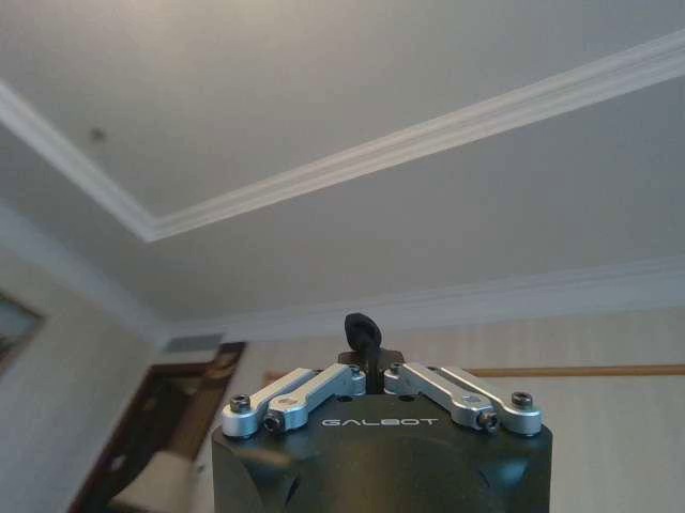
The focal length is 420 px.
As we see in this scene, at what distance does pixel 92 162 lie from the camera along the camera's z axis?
2597 mm

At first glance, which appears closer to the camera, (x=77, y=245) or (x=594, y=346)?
(x=594, y=346)

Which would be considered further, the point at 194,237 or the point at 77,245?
the point at 77,245

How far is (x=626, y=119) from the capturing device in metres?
1.534

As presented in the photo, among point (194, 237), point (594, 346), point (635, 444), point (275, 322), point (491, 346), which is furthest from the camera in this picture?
point (275, 322)

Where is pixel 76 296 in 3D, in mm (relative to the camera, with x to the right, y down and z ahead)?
(-2132, 271, 3326)

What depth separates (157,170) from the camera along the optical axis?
2536 mm

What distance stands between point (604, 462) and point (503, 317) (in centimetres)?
82.1

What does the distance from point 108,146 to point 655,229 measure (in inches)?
113.38

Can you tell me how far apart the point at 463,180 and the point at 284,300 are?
176.0 cm

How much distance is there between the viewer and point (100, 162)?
8.549 ft

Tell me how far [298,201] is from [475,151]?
968 millimetres

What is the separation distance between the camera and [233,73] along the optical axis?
1.865 metres

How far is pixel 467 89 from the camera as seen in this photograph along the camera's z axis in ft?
5.553

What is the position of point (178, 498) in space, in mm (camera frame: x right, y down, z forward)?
(-921, 1307, 2313)

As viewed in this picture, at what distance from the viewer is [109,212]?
2.755m

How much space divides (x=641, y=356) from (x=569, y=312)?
372 millimetres

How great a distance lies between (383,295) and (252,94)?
1.489 meters

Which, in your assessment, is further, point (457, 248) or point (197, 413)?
point (197, 413)

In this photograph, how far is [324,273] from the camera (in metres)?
2.788

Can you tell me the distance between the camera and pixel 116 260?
3357 millimetres

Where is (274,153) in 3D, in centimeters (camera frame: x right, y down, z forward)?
(-36.9, -57.4, 221.3)

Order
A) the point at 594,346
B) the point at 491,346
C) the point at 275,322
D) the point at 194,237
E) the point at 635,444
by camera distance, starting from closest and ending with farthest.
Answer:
the point at 635,444
the point at 594,346
the point at 491,346
the point at 194,237
the point at 275,322
